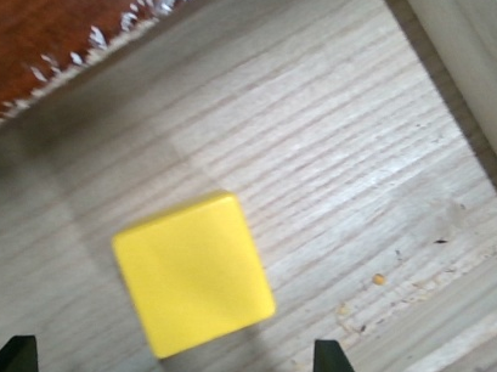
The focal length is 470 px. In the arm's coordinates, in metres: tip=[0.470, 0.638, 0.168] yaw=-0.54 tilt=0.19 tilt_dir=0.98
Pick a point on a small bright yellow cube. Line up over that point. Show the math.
Small bright yellow cube: at (190, 263)
Spot straight below the gripper: (181, 343)
Error right in the picture ≈ 0.004 m
Error up in the picture ≈ 0.029 m
Picture right, in the arm's axes = (cos(yaw), sin(yaw)) = (cos(-0.54), sin(-0.54)) = (0.858, -0.514)
Picture up, in the arm's axes = (-sin(yaw), cos(yaw)) = (0.514, 0.858)
Move = error right * picture right + error up * picture up = 0.004 * (0.858, -0.514) + 0.029 * (0.514, 0.858) = (0.018, 0.023) m
Goal = tip + move = (0.470, 0.638) + (0.018, 0.023) = (0.488, 0.661) m
Distance to move = sqrt(0.018^2 + 0.023^2) = 0.029 m
Lined up before moving (within 0.02 m)? 0.029 >= 0.02, so no
